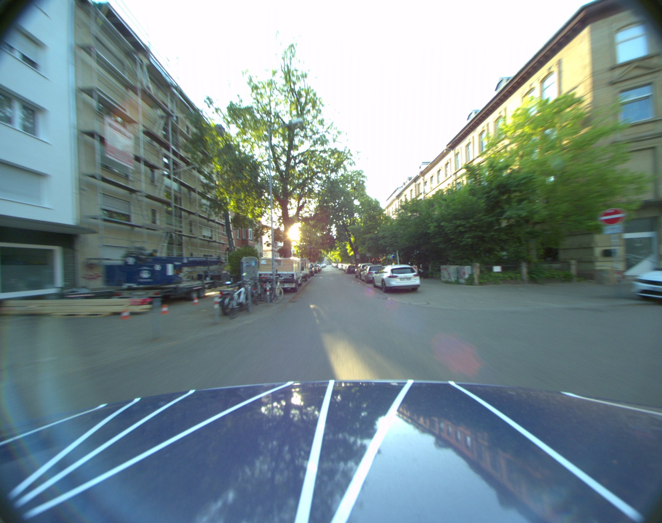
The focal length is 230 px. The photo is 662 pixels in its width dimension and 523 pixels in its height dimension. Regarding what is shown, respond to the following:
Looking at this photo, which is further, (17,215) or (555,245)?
(555,245)

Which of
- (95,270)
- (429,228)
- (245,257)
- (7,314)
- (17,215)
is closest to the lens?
(7,314)

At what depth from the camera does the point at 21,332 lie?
6634 millimetres

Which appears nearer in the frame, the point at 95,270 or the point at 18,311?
the point at 18,311

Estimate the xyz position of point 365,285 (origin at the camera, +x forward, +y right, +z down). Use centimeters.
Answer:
(1832, 260, 168)

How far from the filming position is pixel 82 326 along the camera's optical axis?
23.4 feet

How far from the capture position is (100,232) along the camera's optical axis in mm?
12048

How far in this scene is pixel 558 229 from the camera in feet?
40.8

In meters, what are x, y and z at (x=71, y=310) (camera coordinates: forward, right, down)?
(8.10, -9.07, 1.62)

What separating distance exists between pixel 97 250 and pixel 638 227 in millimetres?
28462

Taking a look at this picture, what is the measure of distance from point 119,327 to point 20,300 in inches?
226

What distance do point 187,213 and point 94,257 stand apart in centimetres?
815

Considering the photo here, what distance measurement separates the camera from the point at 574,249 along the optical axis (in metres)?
14.2

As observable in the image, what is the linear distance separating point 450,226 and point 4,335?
18121mm

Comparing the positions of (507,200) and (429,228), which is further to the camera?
(429,228)

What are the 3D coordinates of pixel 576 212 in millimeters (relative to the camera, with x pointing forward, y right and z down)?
(11878, 12459, -2643)

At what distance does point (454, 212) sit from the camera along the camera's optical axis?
12.3 meters

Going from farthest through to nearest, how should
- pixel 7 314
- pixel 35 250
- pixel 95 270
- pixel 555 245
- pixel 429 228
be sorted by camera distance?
1. pixel 429 228
2. pixel 555 245
3. pixel 95 270
4. pixel 35 250
5. pixel 7 314

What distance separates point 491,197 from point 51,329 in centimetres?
1862

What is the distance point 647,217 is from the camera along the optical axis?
39.5ft

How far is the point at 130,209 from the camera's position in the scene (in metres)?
13.8

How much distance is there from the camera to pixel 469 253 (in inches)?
529

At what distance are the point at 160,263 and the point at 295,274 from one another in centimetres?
615
